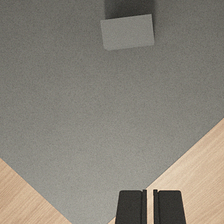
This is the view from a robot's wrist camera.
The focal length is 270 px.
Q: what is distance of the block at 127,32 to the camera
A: 14.0 inches
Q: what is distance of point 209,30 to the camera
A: 14.9 inches
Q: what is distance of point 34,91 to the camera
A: 16.9 inches
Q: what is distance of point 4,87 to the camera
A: 17.1 inches
